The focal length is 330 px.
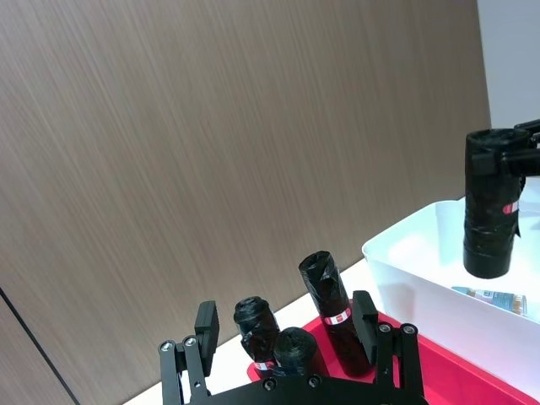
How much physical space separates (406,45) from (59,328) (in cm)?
77.6

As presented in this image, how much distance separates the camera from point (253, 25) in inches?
20.78

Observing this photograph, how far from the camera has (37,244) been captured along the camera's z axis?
0.438 m

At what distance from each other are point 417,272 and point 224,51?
47.3cm

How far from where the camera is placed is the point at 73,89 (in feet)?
1.435

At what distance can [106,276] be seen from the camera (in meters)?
0.479

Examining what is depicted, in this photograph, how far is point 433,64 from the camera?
0.700m

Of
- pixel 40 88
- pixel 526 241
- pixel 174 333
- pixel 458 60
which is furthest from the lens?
pixel 458 60

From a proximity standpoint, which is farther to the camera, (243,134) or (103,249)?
(243,134)

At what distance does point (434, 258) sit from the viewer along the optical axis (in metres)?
0.564

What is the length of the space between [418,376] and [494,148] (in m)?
0.245

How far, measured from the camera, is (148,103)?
47.8cm

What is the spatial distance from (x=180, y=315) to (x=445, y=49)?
75.1cm

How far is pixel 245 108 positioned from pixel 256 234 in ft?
0.697

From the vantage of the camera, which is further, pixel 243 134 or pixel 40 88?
pixel 243 134

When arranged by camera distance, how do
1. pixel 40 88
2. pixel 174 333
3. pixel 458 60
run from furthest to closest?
pixel 458 60
pixel 174 333
pixel 40 88

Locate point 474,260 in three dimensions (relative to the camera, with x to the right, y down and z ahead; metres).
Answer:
(0.217, 0.067, 0.352)

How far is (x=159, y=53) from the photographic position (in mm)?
477

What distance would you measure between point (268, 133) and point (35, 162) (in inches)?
13.27

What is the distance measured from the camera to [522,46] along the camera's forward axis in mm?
691

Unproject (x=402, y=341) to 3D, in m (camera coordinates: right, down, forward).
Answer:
(0.059, 0.065, 0.150)

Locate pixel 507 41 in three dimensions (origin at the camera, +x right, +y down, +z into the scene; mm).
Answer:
(510, -338, 711)

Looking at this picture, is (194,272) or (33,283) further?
(194,272)
